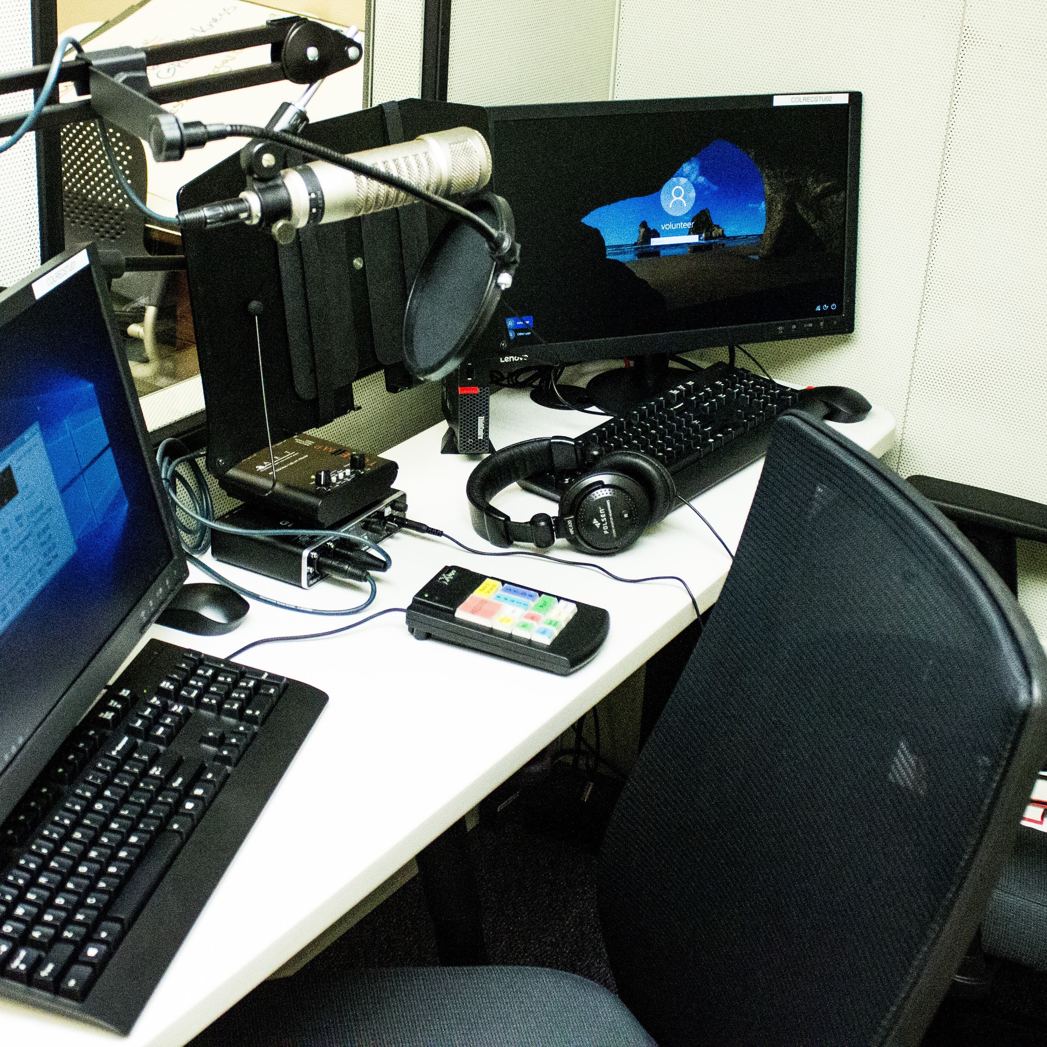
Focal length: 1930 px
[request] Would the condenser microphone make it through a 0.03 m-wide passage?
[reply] no
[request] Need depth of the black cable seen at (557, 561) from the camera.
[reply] 1.99 m
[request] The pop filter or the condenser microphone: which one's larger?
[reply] the condenser microphone
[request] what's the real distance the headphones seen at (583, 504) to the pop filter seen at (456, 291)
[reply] 0.39 m
